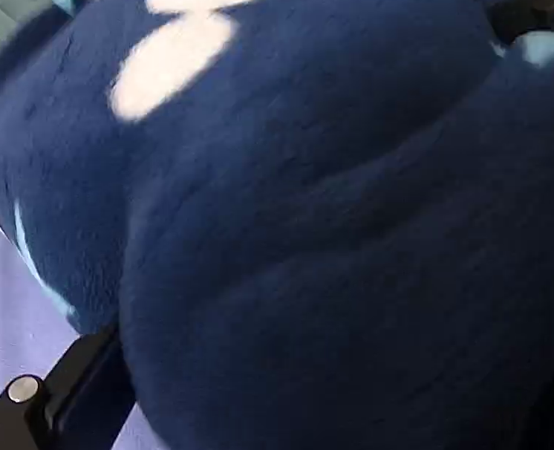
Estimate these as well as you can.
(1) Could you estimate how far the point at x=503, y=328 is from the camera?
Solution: 72 millimetres
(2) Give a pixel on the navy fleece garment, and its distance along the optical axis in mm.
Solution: x=314, y=142, 83 millimetres
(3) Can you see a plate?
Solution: nope
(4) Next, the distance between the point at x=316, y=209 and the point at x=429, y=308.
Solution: 26 millimetres
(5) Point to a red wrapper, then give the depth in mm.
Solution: I can't find the red wrapper in this picture.
